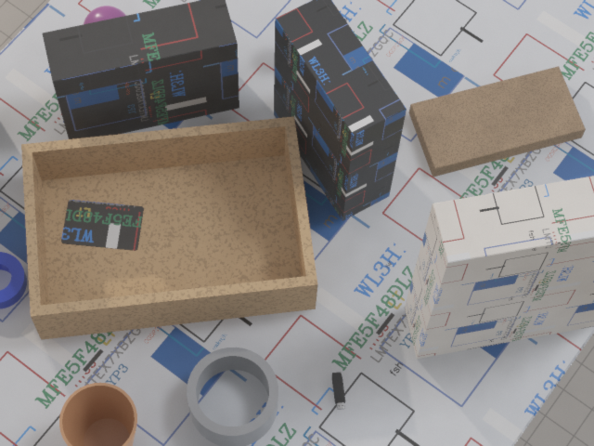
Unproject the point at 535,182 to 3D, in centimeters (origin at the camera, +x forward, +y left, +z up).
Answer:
(159.8, -27.4, 4.6)

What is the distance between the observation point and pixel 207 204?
1575 millimetres

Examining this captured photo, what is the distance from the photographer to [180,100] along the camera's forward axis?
5.170 feet

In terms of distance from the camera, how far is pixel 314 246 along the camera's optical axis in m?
1.561

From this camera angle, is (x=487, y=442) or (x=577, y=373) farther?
(x=577, y=373)

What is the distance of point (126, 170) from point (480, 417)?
482 millimetres

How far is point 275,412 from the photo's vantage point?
4.769ft

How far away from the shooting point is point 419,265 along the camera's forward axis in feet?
4.590

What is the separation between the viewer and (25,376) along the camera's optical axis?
4.898ft

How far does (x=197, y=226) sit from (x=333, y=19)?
11.48 inches

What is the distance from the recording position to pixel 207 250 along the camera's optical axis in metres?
1.553

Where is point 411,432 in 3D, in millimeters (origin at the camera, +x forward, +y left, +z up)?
(1478, -122, -222)

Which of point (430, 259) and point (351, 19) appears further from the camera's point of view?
point (351, 19)

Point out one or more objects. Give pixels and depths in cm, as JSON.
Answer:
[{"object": "card", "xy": [102, 225], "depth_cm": 156.1}]

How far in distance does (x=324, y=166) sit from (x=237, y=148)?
0.107 meters

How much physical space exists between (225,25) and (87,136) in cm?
21.9

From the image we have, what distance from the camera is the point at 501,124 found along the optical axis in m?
1.601
